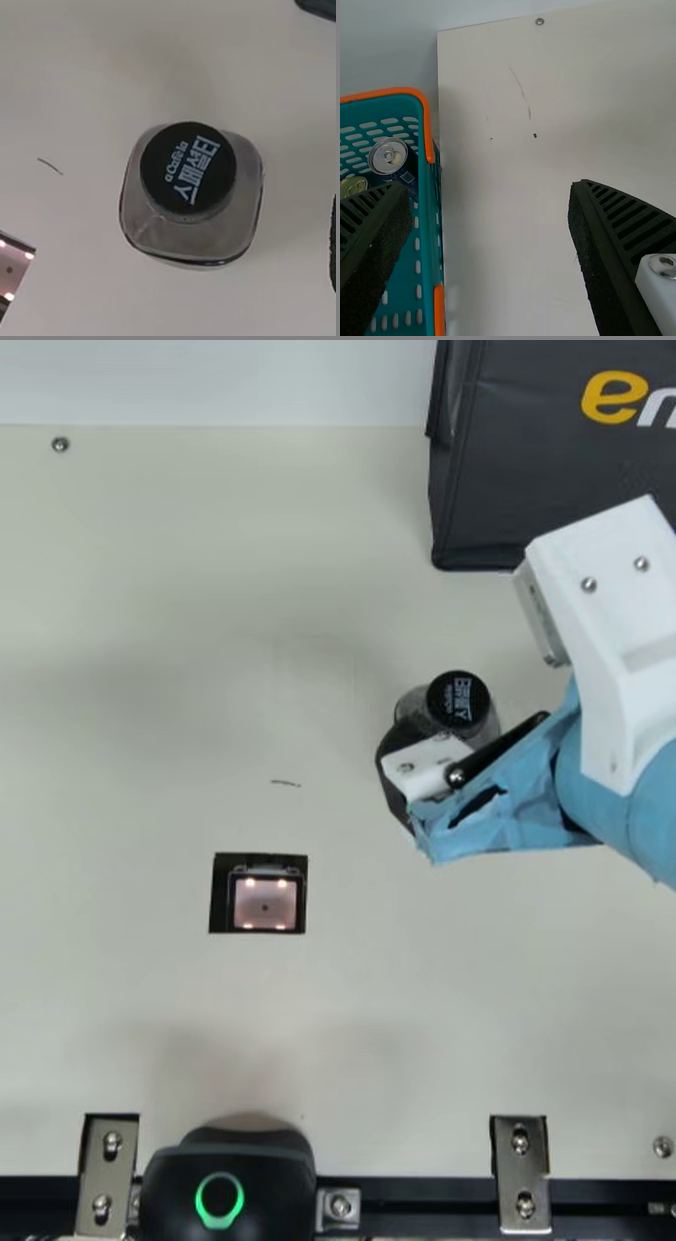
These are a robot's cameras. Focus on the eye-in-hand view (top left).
Input: Which is nearer in depth, the point at (276, 296) or the coffee bottle at (192, 195)?
Output: coffee bottle at (192, 195)
Input: Give the depth of the point at (102, 65) relative to the camera. I need it in m. Leave out the unit.
Output: 0.404
Input: How far off is the point at (248, 269) from whoever took this picture (m)? Leave out the unit.
Output: 0.360
Input: For this image, determine the depth of the point at (109, 335). I need it in m. Leave out the unit.
Output: 0.357
Input: how far apart the coffee bottle at (192, 195) and the scanner at (0, 268)
I need it in m. Leave out the unit.
Output: 0.215
Input: Please report the distance between the lens and the scanner at (0, 268). I need it in m. Leave out the unit.
Output: 0.375
Input: Say how far the point at (102, 65) is from the point at (248, 269). I need it in m. Leave out the unit.
Output: 0.183
